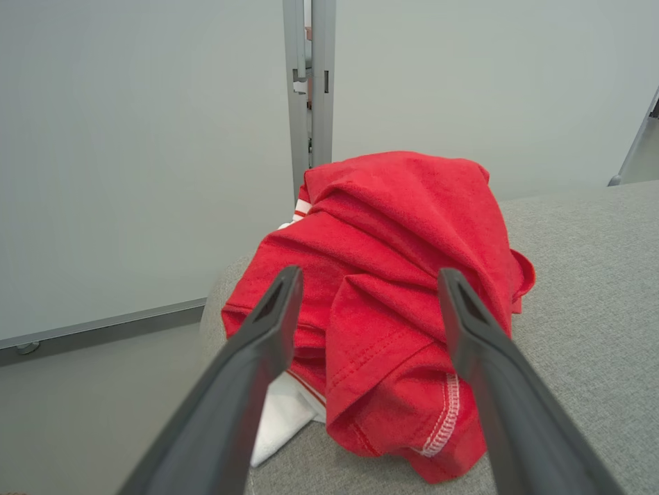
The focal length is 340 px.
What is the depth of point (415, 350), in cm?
17.6
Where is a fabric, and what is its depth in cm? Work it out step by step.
Pixel: (392, 306)
Opposite edges: (362, 455), (392, 151)
Size in the image = √((392 − 362)² + (455 − 151)²) = 305 px
True size ≈ 18.0 cm
Depth = focal length × true size ÷ size in the image = 340 × 18.0 ÷ 305 = 20.1 cm
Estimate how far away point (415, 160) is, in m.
0.219
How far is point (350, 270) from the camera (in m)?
0.200
